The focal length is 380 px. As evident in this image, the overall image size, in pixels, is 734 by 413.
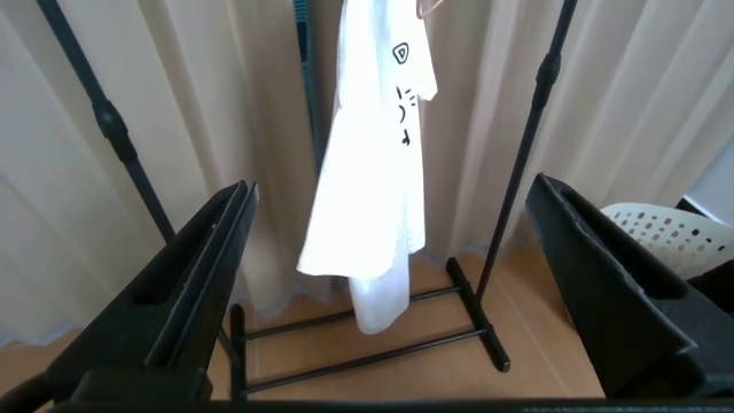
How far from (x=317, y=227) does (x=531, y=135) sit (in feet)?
1.732

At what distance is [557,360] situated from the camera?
3.643 feet

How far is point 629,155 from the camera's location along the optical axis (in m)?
1.244

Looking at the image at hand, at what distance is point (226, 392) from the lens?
106.0cm

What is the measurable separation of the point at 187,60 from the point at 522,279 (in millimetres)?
1216

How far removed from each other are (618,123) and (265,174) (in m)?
1.034

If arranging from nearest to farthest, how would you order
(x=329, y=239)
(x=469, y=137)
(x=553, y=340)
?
(x=329, y=239) < (x=469, y=137) < (x=553, y=340)

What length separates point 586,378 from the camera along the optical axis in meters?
1.069

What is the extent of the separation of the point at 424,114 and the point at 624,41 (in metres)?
0.497

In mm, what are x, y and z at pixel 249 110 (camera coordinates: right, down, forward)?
(-250, -205, 808)

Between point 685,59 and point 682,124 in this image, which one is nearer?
point 685,59

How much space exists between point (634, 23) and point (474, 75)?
390 mm

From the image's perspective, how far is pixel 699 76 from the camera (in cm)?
105.4

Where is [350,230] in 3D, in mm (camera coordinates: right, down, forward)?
(-18, 29, 451)

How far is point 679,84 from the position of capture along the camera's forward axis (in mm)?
1059

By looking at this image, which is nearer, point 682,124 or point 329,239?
point 329,239

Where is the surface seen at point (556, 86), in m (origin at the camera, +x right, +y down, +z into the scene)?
(0.477, -0.298, 0.935)

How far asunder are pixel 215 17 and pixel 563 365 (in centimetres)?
125.0

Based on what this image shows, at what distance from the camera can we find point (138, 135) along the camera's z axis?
770 millimetres

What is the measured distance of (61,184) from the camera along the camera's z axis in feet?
2.691

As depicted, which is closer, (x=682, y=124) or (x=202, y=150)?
(x=202, y=150)

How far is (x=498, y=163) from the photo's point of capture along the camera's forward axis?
3.759 feet

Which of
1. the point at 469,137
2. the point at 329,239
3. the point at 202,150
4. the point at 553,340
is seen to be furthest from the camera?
the point at 553,340
